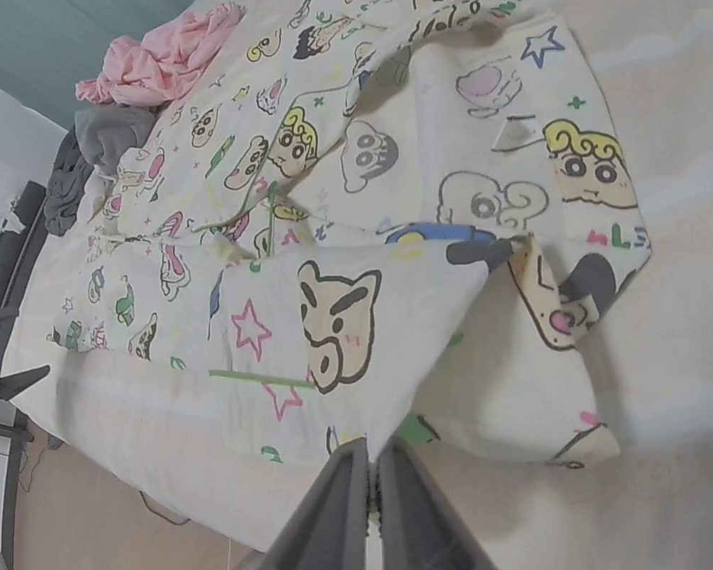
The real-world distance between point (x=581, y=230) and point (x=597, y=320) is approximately 0.033 meters.
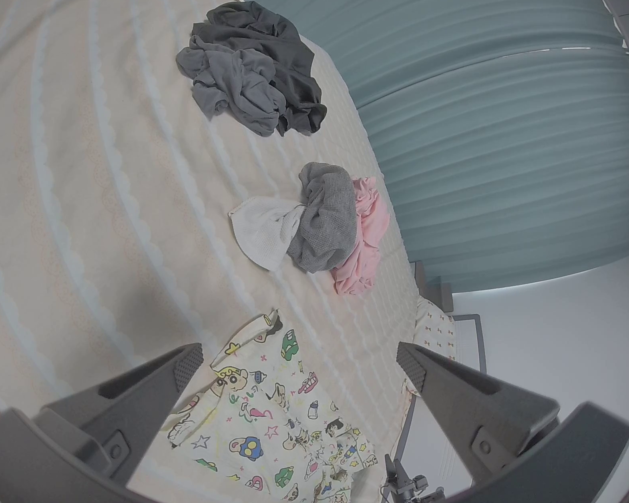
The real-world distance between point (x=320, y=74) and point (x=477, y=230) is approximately 1.465 meters.
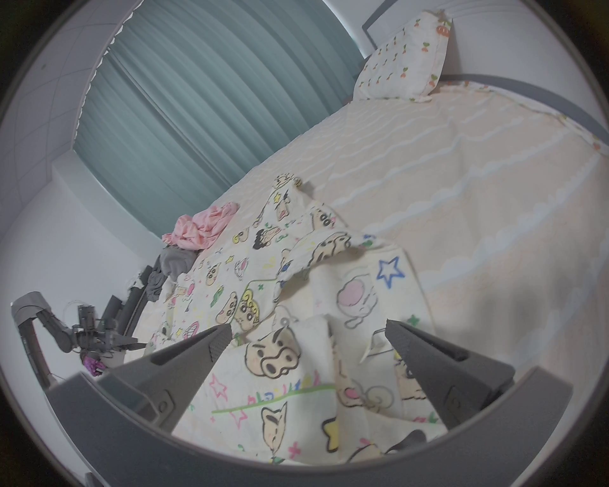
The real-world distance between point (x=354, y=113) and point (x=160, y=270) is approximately 1.169 meters.
